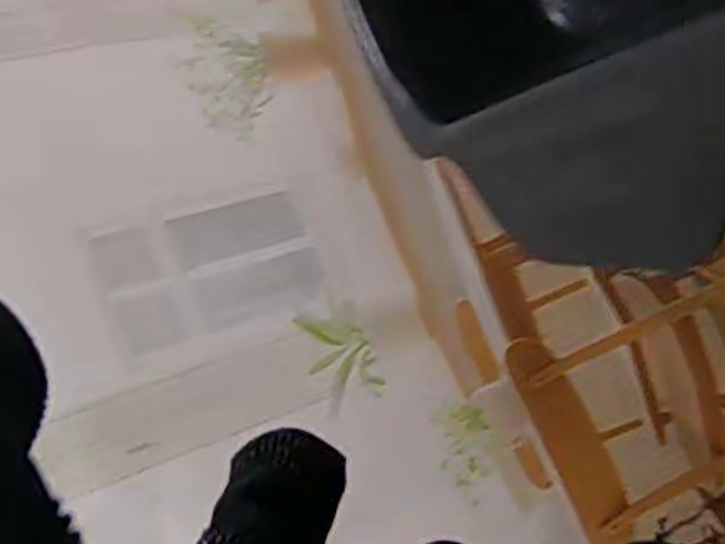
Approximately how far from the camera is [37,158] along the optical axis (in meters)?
0.551

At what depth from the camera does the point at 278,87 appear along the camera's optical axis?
64.1 cm

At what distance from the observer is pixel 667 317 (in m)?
0.714

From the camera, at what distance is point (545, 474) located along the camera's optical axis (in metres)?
0.646

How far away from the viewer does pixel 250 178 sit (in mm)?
613

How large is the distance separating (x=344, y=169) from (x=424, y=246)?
0.081 m

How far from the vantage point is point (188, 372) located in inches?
21.65

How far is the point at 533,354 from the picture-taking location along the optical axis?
68.0cm

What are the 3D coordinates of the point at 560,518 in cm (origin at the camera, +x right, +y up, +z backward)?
(13.8, -17.2, -63.9)

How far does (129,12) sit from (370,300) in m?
0.249

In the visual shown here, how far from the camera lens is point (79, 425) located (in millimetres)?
516

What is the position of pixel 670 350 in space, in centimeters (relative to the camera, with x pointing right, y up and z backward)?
(23.8, -6.1, -71.1)

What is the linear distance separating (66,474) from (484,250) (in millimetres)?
341

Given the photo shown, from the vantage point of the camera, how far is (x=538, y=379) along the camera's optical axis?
67.4 cm

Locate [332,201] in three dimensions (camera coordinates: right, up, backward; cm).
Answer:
(-2.1, 4.9, -63.9)
